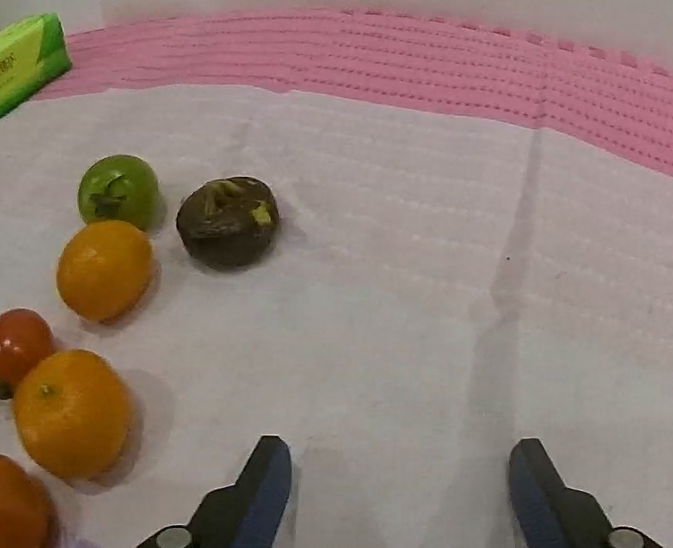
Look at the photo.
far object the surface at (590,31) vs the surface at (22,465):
the surface at (590,31)
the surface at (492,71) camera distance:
10.9 in
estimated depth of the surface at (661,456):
4.6 in
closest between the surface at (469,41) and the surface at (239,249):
the surface at (239,249)
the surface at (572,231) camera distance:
7.2 in
